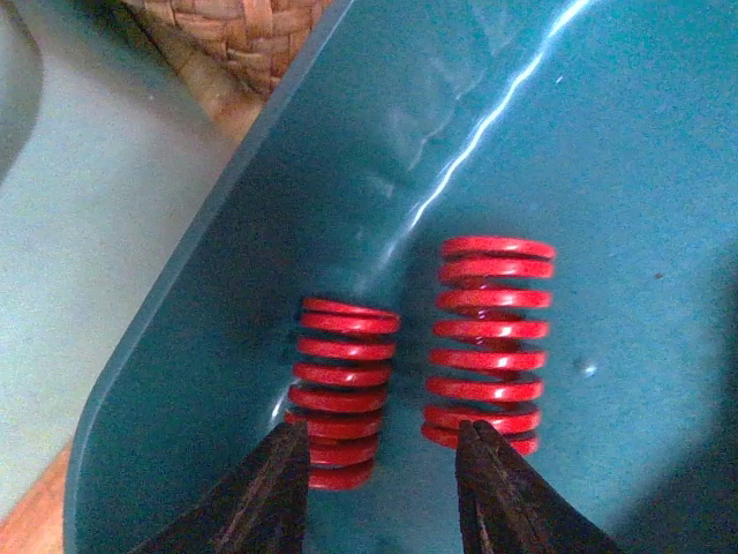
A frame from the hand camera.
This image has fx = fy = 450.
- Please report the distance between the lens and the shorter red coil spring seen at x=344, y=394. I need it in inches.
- 5.0in
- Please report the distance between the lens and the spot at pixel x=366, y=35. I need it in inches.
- 3.8in
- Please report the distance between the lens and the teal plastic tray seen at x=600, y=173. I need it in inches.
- 4.9in
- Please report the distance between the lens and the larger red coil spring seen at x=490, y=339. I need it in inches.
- 4.2in
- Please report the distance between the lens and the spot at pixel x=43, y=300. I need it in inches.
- 5.0in
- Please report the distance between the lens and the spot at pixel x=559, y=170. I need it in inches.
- 5.0in
